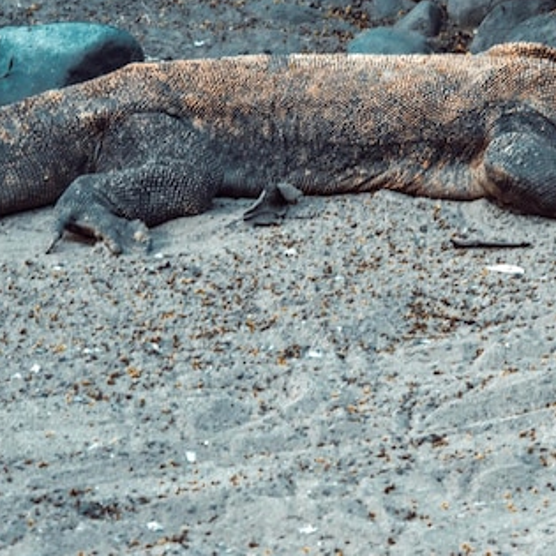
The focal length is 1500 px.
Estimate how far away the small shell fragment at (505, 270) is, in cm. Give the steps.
Opposite edges: (486, 266), (524, 272)
True size ≈ 12.8 cm
Size in the image = √((524 - 486)² + (272 - 266)²) = 38 px
Distance from the camera = focal length × true size / size in the image = 1500 × 12.8 / 38 = 505.3 cm
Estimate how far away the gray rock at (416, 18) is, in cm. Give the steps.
Opposite edges: (393, 24), (442, 24)
True size ≈ 24.7 cm
Size in the image = 442 - 393 = 49 px
Distance from the camera = focal length × true size / size in the image = 1500 × 24.7 / 49 = 756.1 cm
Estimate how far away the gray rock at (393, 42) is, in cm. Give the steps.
Opposite edges: (345, 48), (430, 48)
True size ≈ 39.8 cm
Size in the image = 430 - 345 = 85 px
Distance from the camera = focal length × true size / size in the image = 1500 × 39.8 / 85 = 702.4 cm
